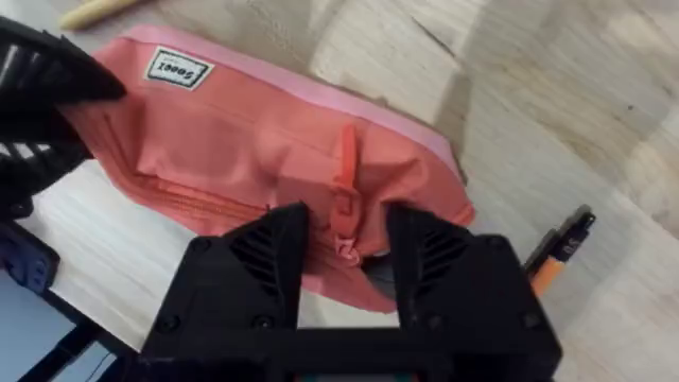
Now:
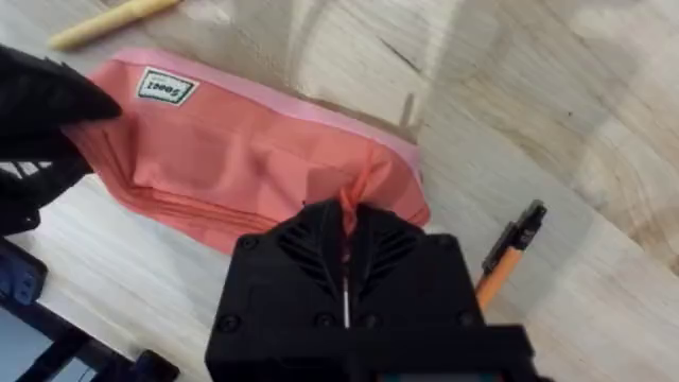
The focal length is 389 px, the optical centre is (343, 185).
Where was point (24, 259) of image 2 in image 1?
[36, 246]
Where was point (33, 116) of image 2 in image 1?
[26, 92]
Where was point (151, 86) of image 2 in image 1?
[162, 67]
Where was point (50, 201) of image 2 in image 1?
[46, 187]
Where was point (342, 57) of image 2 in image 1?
[368, 39]
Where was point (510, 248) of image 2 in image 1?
[550, 259]
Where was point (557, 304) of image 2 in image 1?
[600, 322]
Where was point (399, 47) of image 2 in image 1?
[433, 27]
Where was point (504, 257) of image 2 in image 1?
[542, 268]
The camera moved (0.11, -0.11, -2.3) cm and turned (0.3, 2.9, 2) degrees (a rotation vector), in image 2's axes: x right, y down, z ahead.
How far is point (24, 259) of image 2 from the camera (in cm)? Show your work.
Match in image 1: (36, 246)
Lens distortion: small
With the camera's turn undone = (36, 246) rotated by (-0.3, -2.9, -2) degrees = (5, 262)
Shift in x = 5 − 24 = -19 px
Pixels from centre = 5 − 343 = -338 px
Depth = (focal length × move right − pixels from centre × move ahead) ÷ shift = (389 × 0.11 − (-338) × (-2.3)) ÷ (-19) = (42.79 − 777.4) ÷ (-19) = -734.61 ÷ (-19) = 38.7 cm
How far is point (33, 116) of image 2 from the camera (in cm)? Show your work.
Match in image 1: (26, 92)
Lens distortion: small
With the camera's turn undone = (26, 92) rotated by (-0.3, -2.9, -2) degrees = (-11, 102)
Shift in x = -11 − 33 = -44 px
Pixels from centre = -11 − 343 = -354 px
Depth = (focal length × move right − pixels from centre × move ahead) ÷ shift = (389 × 0.11 − (-354) × (-2.3)) ÷ (-44) = (42.79 − 814.2) ÷ (-44) = -771.41 ÷ (-44) = 17.5 cm
